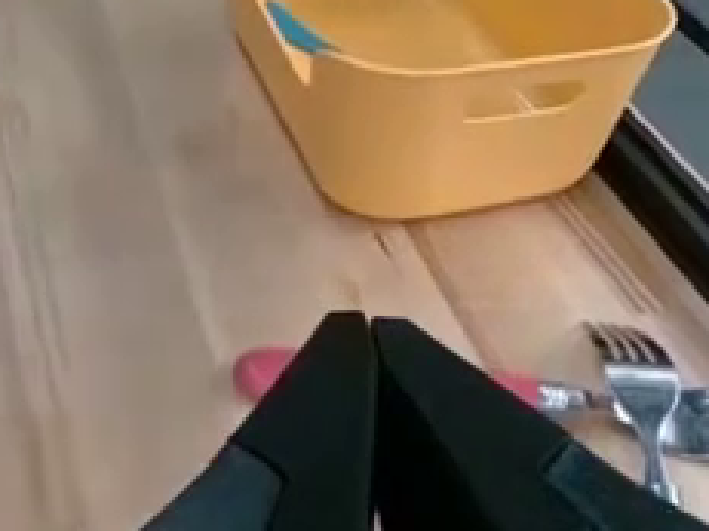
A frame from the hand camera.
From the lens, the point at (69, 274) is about 13.9 inches away.
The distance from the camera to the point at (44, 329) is 13.1 inches.
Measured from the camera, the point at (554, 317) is 14.4 inches away.
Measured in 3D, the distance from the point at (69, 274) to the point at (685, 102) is 78.8 inches.
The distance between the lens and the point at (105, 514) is 11.3 inches.
